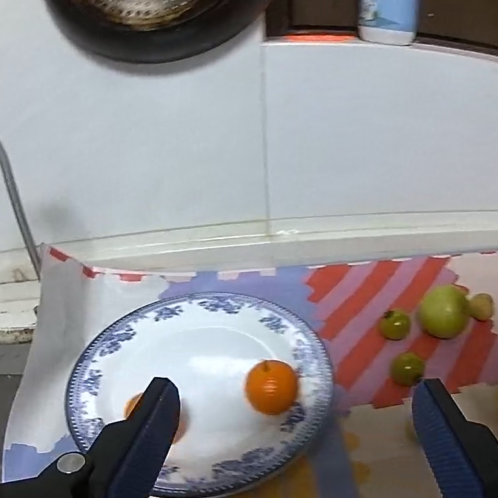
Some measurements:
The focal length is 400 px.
Q: How wide is the orange at (273,380) from the gripper's point of view? Roughly is fine.
A: about 4 cm
Q: What's the camera depth reading for the dark green fruit at (396,324)? Roughly is fine.
A: about 35 cm
Q: Which is the closer of the two, the blue-and-white plate or the orange at (273,380)?
A: the orange
Q: what's the real distance the blue-and-white plate at (204,342) to the orange at (273,380)
Roughly is fine.
A: about 10 cm
